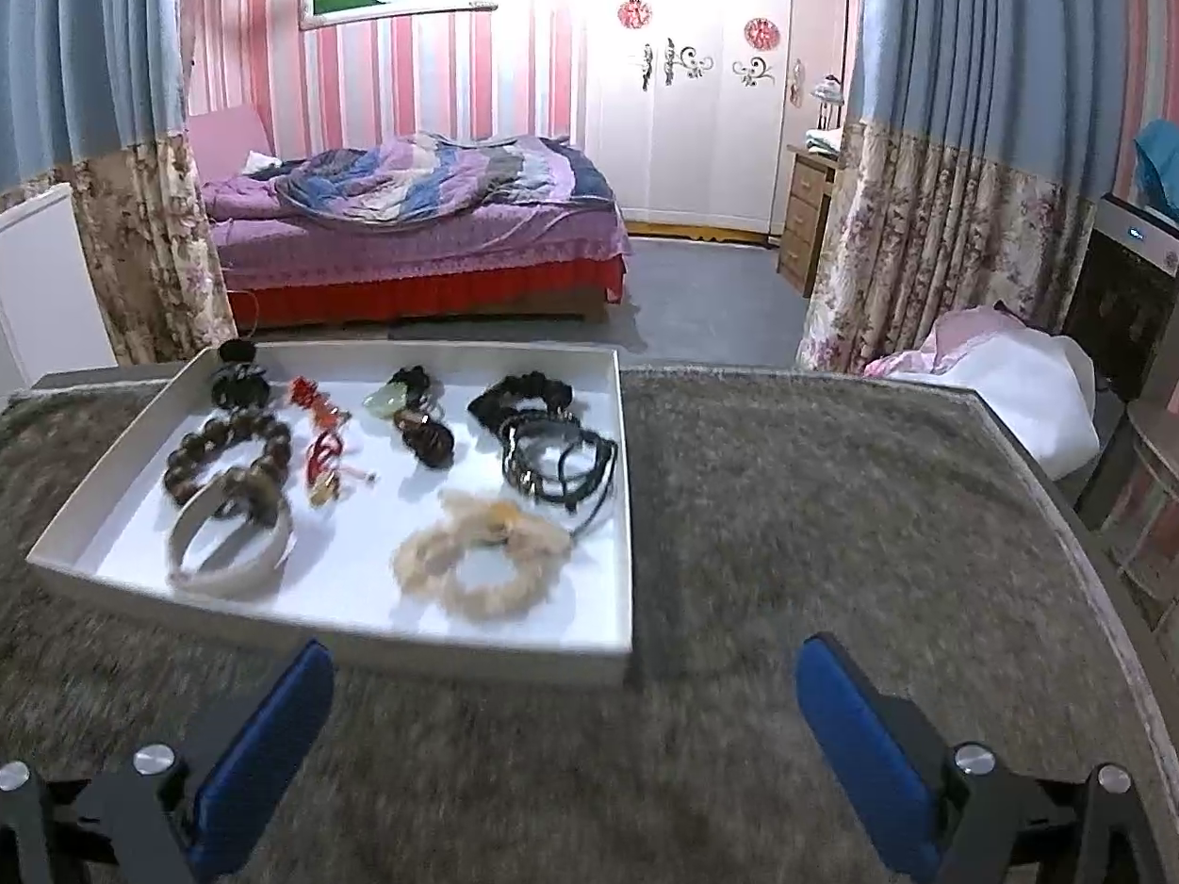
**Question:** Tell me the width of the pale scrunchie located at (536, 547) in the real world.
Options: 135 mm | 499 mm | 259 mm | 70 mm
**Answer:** 70 mm

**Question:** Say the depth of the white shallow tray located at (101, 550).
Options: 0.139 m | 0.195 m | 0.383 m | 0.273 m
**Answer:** 0.273 m

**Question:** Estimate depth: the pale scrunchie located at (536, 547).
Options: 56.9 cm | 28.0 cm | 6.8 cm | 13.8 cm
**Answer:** 28.0 cm

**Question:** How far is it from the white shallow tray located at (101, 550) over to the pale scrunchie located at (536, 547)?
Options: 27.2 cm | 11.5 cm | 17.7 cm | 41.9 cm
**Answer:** 27.2 cm

